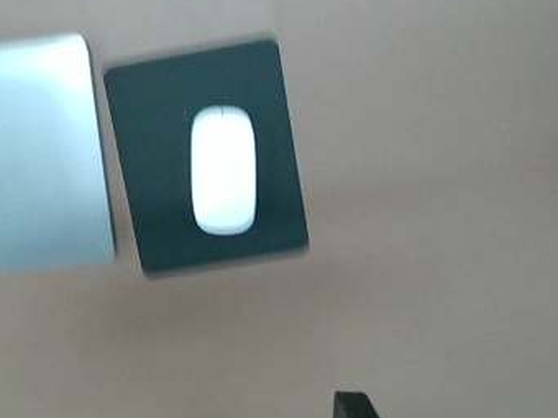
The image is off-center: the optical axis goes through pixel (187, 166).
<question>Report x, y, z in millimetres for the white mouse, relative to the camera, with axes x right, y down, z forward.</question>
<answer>(34, 3, 590)</answer>
